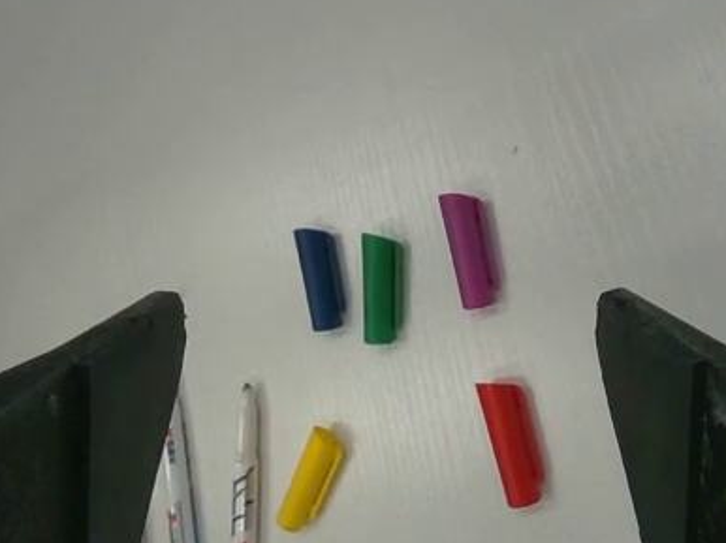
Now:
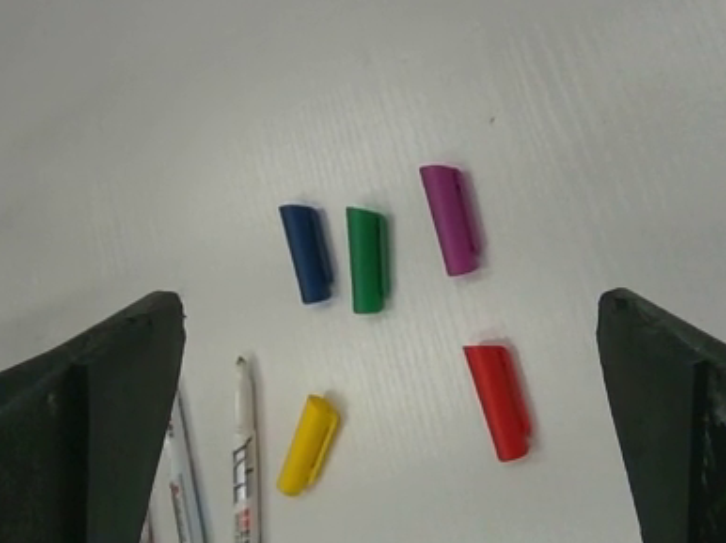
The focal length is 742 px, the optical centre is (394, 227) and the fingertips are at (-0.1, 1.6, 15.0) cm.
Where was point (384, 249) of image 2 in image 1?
[398, 278]
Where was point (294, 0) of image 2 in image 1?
[319, 25]
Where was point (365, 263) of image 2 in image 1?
[379, 292]
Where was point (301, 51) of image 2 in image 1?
[324, 75]
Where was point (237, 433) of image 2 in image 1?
[239, 462]
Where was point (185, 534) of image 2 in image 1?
out of view
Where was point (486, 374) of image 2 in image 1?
[498, 414]
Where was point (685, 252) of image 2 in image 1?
[714, 293]
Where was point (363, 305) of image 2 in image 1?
[375, 335]
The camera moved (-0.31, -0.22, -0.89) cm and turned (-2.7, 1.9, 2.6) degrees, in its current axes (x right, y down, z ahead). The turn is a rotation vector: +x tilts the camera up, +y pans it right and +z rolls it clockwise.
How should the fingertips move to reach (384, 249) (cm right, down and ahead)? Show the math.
Same point in image 1: (398, 278)
Lens distortion: small
With the camera's turn undone = (398, 278) rotated by (2.7, -1.9, -2.6) degrees = (375, 243)
Disparity in x = 375 - 384 = -9 px, too small to triangulate
Estimated depth ≈ 28.9 cm
Right of the camera = (x - centre x) * depth / focal length = (384 - 394) * 28.9 / 742 = -0.4 cm
Down from the camera = (y - centre y) * depth / focal length = (249 - 227) * 28.9 / 742 = 0.9 cm
From the fingertips = (right, down, depth) - fingertips = (-0.4, 0.9, 28.9) - (-0.1, 1.6, 15.0) = (-0.3, -0.7, 13.9) cm
Would closing now pinch that exact spot? no
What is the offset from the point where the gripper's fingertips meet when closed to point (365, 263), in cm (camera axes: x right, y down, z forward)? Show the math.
Same point in image 1: (379, 292)
Lens distortion: small
With the camera's turn undone = (379, 292) rotated by (2.7, -1.9, -2.6) degrees = (357, 258)
Disparity in x = 357 - 365 = -8 px, too small to triangulate
Estimated depth ≈ 28.3 cm
Right of the camera = (x - centre x) * depth / focal length = (365 - 394) * 28.3 / 742 = -1.1 cm
Down from the camera = (y - centre y) * depth / focal length = (263 - 227) * 28.3 / 742 = 1.4 cm
From the fingertips = (right, down, depth) - fingertips = (-1.1, 1.4, 28.3) - (-0.1, 1.6, 15.0) = (-1.0, -0.2, 13.3) cm
Would closing now pinch that exact spot? no
